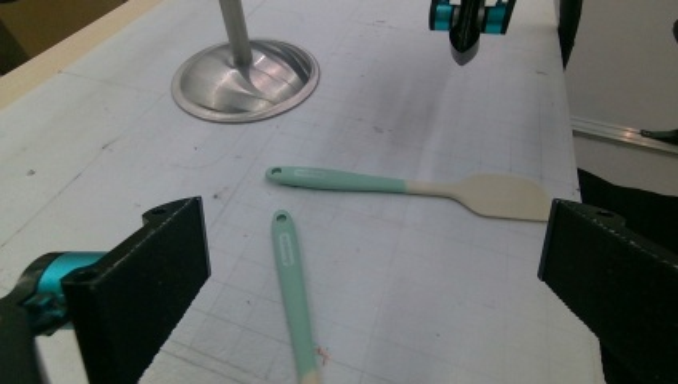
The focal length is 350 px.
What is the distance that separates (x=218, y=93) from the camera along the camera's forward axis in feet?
1.081

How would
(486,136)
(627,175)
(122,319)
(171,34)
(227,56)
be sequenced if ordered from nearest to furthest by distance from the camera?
(122,319), (486,136), (227,56), (171,34), (627,175)

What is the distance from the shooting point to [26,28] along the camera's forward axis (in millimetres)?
1270

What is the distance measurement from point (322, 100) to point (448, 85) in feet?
0.418

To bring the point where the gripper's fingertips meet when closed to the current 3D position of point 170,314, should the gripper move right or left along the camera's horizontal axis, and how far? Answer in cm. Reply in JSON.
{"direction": "left", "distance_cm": 4.7}

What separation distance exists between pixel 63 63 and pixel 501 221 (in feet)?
1.509

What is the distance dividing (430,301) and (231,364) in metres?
0.119

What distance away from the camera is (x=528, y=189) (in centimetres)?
26.3

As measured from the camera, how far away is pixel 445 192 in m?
0.260

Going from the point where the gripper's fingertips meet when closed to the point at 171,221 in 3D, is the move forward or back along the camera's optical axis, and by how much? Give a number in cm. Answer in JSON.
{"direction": "back", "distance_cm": 3.5}

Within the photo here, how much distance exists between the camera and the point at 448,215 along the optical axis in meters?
0.248

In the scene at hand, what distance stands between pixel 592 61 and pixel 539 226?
1.126 m

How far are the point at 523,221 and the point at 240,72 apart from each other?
287mm

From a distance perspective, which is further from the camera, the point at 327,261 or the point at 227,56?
the point at 227,56

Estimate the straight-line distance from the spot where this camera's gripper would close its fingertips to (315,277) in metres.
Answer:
0.118

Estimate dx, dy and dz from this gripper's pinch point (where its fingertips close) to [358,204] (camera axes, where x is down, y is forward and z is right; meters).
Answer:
(0.001, 0.142, 0.005)

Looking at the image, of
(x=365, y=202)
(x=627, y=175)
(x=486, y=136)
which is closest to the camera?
(x=365, y=202)

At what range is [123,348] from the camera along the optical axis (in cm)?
6.2

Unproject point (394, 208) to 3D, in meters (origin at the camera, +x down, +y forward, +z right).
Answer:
(0.012, 0.252, 0.040)

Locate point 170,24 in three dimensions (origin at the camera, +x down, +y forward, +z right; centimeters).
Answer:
(-20.6, 42.4, -20.8)

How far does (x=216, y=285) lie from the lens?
21.5 cm

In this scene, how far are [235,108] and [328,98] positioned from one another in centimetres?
8.7

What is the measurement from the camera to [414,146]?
0.293 meters

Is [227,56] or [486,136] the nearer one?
[486,136]

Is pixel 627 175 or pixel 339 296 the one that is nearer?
pixel 339 296

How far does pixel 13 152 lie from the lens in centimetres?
28.8

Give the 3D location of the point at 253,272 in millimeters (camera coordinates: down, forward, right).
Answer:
(52, 221, -55)
